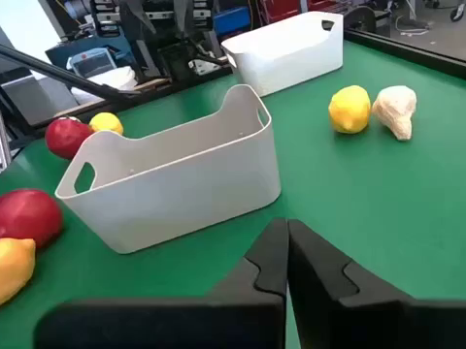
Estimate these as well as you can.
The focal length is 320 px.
In the gripper's forward direction, the gap from the tips to the lemon at [349, 105] measures 0.258 meters.
In the gripper's forward direction, the gap from the tips to the garlic bulb at [395, 103] measures 0.244 meters.
To be in line with the lemon at [349, 105], the fingertips should slide 0.089 meters to the right.
